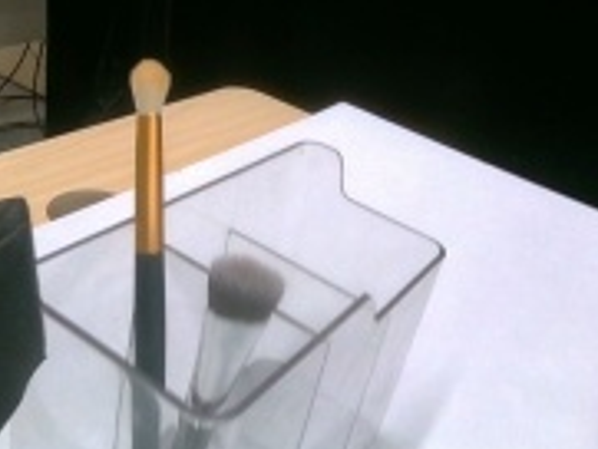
Q: Compute the depth of pixel (299, 371) in camera coordinates. Measure in m.
A: 0.157
Q: Compute the depth of the gold-ferruled brush seen at (150, 216) in camera coordinates. Measure in m.
A: 0.182
Q: Compute the depth of the shorter grey-tipped brush seen at (229, 311) in camera coordinates. Measure in m.
A: 0.107
Q: Compute the depth of pixel (573, 420) in camera coordinates. Measure in m.
A: 0.310
Q: Compute the depth of pixel (279, 285) in camera coordinates. Measure in m.
A: 0.105
Q: Compute the depth of pixel (328, 394) in camera coordinates. Measure in m.
A: 0.187
Q: Compute the depth of pixel (216, 41) in camera coordinates. Measure in m.
A: 1.494
